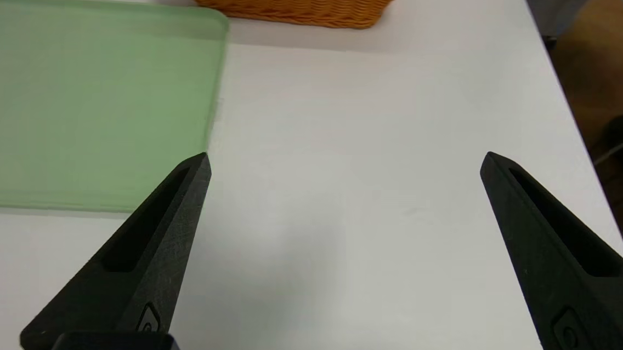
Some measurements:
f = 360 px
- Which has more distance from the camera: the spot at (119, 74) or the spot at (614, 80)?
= spot at (614, 80)
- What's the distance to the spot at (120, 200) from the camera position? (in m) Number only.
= 0.317
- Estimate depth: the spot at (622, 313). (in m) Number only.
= 0.063
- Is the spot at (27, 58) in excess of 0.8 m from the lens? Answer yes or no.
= no
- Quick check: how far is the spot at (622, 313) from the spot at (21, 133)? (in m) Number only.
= 0.441
